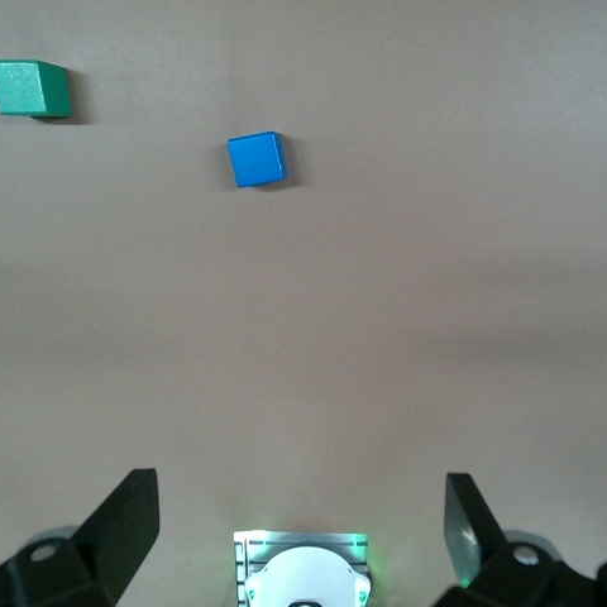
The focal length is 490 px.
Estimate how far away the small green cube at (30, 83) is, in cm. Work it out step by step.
Physical span ≈ 5.1 cm
Opposite edges: (30, 60), (30, 115)
Span in pixels = 115 - 60 = 55 px
Depth = focal length × physical span / span in pixels = 490 × 5.1 / 55 = 45.4 cm
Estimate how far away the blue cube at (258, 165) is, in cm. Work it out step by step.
Physical span ≈ 5.0 cm
Opposite edges: (252, 134), (262, 184)
Span in pixels = √((262 - 252)² + (184 - 134)²) = 51 px
Depth = focal length × physical span / span in pixels = 490 × 5.0 / 51 = 48.0 cm
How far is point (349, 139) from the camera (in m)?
0.54
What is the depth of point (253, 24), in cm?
50.7
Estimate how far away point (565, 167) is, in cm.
55.4
